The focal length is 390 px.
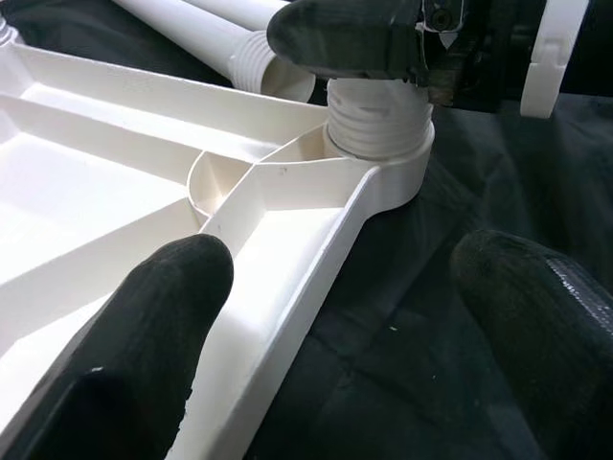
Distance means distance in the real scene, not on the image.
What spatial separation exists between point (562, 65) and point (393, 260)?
0.110m

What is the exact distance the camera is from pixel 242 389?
0.122 meters

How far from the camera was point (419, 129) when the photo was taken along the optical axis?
185mm

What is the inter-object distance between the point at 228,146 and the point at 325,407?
169mm

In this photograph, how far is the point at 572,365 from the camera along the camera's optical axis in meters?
0.061

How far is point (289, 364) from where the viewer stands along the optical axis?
15.4 cm

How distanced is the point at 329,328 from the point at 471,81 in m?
0.113

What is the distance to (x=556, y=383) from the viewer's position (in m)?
0.064

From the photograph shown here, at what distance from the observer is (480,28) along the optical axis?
0.117 m

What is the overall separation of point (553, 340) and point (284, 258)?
139 mm

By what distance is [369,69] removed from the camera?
135mm

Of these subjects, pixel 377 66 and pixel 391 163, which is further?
pixel 391 163

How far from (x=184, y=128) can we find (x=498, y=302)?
0.241 metres

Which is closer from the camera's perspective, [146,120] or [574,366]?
[574,366]

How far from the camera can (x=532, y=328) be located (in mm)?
70

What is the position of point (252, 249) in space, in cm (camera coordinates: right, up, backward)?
(-3.1, -1.0, -20.0)

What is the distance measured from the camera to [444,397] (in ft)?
0.488

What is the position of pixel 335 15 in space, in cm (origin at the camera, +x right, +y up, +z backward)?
(0.7, 7.0, -12.7)

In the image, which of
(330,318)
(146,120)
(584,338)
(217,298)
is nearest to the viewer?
(584,338)

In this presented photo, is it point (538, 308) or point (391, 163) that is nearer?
point (538, 308)

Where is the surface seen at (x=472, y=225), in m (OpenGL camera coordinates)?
(0.084, 0.002, -0.206)

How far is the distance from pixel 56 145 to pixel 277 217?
7.42 inches

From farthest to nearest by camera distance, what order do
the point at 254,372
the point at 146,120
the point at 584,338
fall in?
the point at 146,120 → the point at 254,372 → the point at 584,338
